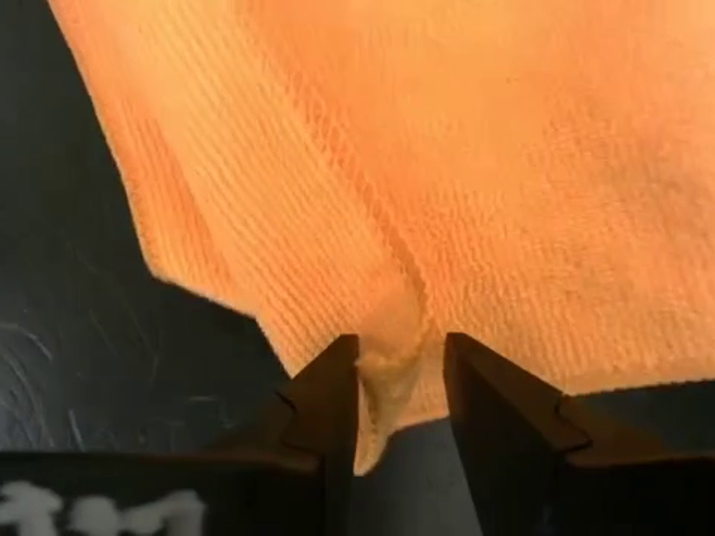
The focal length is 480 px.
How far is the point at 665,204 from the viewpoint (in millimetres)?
107

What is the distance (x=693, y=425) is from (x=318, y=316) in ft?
0.342

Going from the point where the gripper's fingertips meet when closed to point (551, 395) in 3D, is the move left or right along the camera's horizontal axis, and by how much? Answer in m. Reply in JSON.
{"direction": "right", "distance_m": 0.020}

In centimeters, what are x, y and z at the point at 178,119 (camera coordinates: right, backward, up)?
(-4.3, -11.3, 3.5)

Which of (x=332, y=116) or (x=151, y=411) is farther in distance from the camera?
(x=151, y=411)

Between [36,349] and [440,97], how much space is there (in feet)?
0.429

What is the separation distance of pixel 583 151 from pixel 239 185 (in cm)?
7.9

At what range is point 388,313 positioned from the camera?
0.114 m

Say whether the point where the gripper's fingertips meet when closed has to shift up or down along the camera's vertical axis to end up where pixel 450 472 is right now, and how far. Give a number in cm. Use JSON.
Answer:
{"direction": "down", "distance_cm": 3.9}

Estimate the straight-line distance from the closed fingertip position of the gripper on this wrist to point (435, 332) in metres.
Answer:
0.013

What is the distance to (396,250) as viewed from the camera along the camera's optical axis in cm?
11.5

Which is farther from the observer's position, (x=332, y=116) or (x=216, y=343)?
(x=216, y=343)

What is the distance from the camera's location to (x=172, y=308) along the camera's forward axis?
132 mm

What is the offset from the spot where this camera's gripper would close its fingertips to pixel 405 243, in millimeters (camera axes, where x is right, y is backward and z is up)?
(2, -6, 25)

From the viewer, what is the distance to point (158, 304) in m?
0.132

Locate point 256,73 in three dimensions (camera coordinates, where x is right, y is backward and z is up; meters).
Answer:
(-0.023, -0.109, 0.044)

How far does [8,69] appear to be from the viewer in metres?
0.121

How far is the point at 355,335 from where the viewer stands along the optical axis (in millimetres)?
104

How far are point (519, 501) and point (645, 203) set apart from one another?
74 mm

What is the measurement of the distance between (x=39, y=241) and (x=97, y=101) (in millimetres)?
42

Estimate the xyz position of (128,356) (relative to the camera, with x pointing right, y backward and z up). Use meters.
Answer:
(-0.065, -0.136, -0.025)

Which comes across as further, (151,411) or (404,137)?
(151,411)

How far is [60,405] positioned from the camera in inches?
5.53

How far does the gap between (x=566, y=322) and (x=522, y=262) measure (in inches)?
0.69

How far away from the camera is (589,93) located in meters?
0.106
